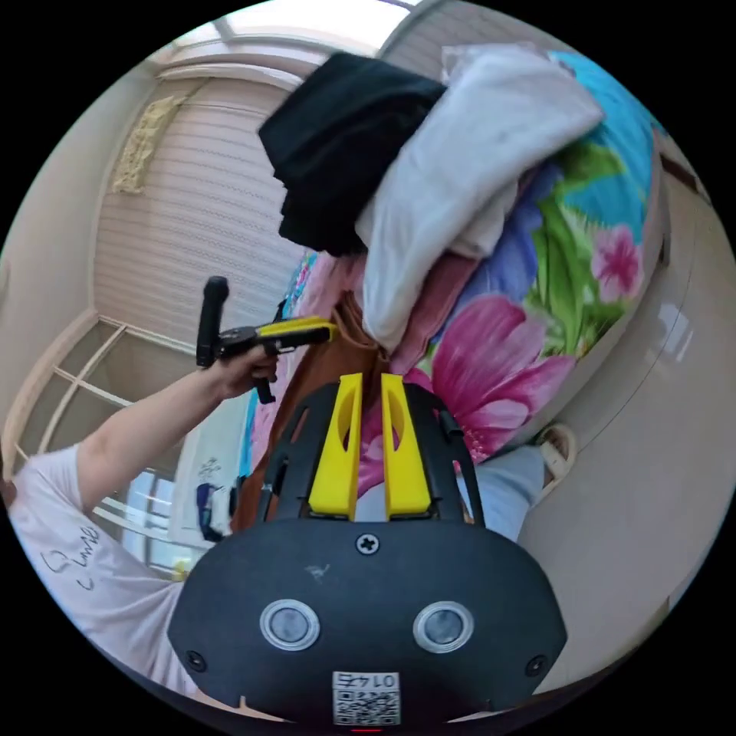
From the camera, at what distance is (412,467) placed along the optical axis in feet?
0.229

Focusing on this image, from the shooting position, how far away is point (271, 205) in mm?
1402

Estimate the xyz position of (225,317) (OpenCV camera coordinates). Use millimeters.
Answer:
(-1507, -590, 1925)

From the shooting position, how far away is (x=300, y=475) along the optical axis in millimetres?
66

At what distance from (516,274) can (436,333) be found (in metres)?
0.095

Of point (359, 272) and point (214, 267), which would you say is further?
point (214, 267)

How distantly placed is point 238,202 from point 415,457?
2214 mm

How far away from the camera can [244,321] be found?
2040 millimetres

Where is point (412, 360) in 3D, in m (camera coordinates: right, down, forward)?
(0.049, -0.014, 0.230)

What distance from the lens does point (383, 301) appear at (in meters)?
0.213

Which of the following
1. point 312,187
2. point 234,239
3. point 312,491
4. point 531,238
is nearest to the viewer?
point 312,491

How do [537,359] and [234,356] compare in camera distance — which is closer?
[537,359]

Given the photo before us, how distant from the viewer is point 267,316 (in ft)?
6.917

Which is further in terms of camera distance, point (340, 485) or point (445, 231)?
point (445, 231)

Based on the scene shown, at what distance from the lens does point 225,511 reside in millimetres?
1008

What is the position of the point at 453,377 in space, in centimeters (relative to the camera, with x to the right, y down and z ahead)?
(8.6, 0.4, 20.5)

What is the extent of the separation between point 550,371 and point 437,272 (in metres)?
0.141

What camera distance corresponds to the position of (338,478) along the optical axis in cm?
6.6

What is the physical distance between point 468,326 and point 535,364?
7.3cm

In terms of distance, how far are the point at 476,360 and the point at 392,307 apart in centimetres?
9.5

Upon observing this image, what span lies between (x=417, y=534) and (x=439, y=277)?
0.203 meters

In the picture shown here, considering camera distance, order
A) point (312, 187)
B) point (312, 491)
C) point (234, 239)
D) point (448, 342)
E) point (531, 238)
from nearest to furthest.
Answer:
point (312, 491)
point (531, 238)
point (448, 342)
point (312, 187)
point (234, 239)

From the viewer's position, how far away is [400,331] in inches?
8.60
